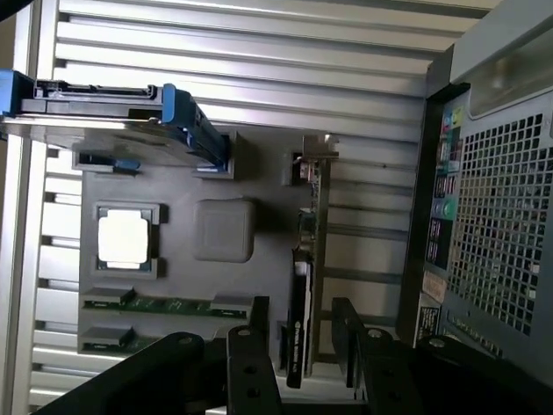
the gpu @ (x=304, y=262) range from camera - 23.0cm
the case @ (x=495, y=218) range from camera - 20.3cm
the chip @ (x=125, y=239) range from camera - 28.9cm
the tray @ (x=268, y=200) range from camera - 30.1cm
